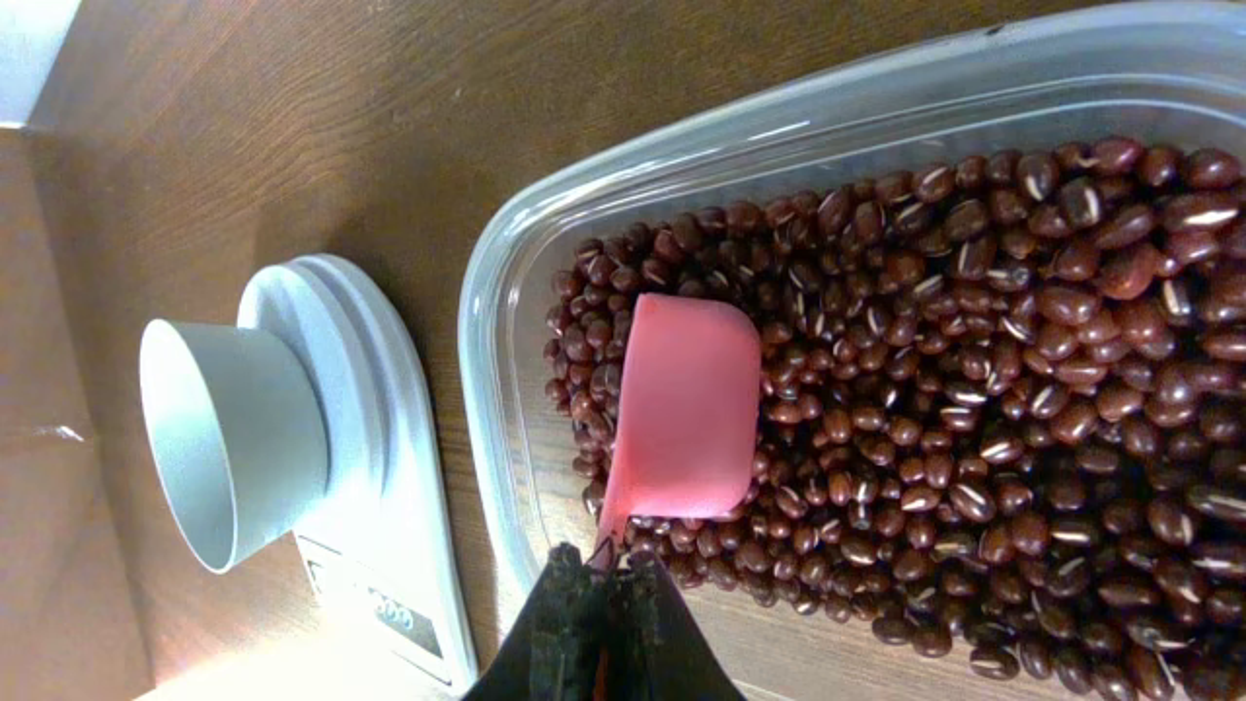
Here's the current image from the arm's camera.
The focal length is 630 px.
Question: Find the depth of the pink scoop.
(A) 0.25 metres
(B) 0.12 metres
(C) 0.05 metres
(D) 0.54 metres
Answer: B

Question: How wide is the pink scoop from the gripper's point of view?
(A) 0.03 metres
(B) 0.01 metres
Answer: A

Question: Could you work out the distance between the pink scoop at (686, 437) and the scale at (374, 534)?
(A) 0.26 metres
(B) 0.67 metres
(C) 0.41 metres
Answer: A

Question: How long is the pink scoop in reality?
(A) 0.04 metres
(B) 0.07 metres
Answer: A

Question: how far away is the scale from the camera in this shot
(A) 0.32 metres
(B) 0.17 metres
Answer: A

